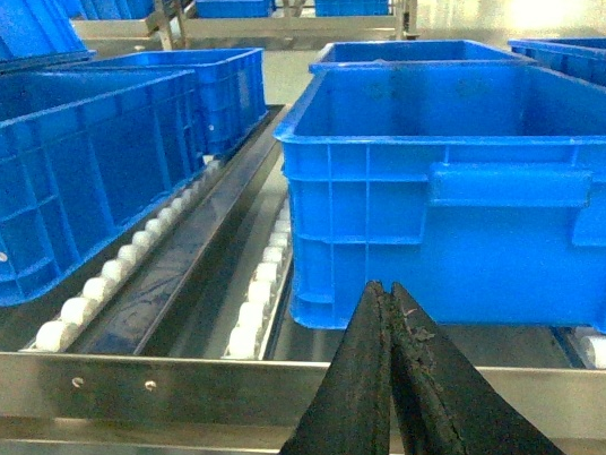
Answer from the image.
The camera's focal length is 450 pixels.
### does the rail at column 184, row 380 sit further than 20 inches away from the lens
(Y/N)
N.

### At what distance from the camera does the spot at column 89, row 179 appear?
I'd say 20.1 inches.

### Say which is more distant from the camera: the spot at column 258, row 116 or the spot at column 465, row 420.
The spot at column 258, row 116 is farther.

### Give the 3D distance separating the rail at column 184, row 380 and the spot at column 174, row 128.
Straight line: 17.9 inches.

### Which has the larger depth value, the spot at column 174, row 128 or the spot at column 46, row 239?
It would be the spot at column 174, row 128.

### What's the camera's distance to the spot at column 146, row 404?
It's about 13.6 inches away.

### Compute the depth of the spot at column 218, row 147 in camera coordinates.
That's 33.3 inches.

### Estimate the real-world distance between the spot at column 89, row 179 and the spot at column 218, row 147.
Close to 14.1 inches.

